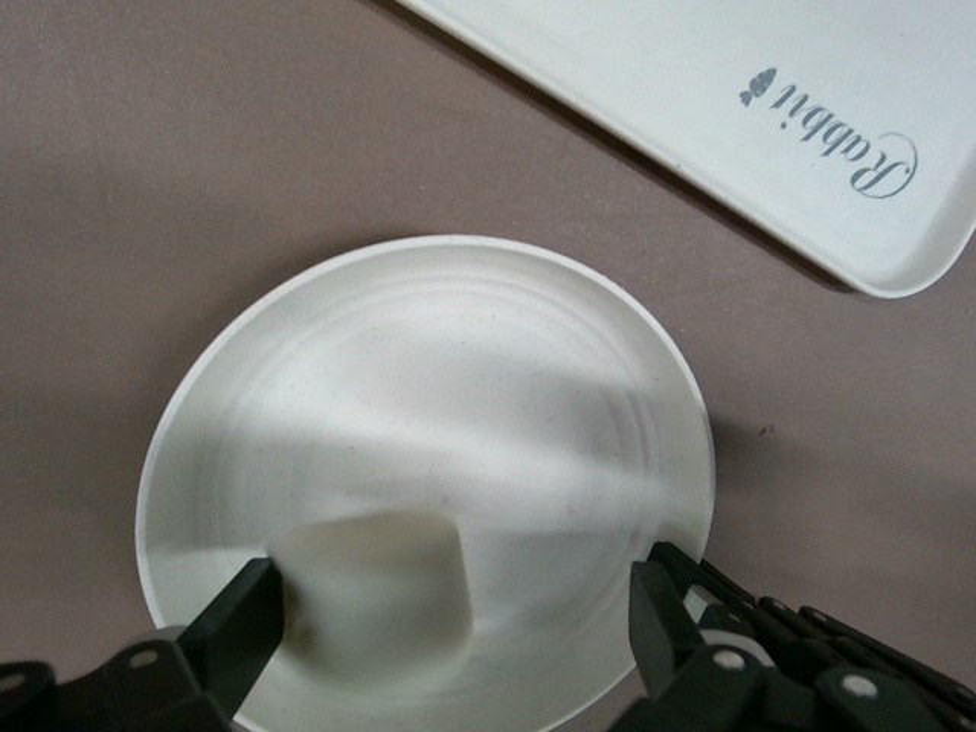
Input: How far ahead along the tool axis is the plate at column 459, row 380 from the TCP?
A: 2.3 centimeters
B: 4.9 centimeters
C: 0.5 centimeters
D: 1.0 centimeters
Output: B
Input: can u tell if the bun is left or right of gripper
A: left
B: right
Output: A
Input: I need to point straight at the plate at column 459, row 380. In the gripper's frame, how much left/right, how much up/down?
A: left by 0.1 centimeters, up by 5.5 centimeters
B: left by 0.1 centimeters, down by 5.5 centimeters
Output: A
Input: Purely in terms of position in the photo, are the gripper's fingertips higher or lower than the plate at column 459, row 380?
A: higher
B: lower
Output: B
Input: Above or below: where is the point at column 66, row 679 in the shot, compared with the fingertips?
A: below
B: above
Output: A
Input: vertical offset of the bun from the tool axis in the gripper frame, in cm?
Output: Up by 0.5 centimeters.
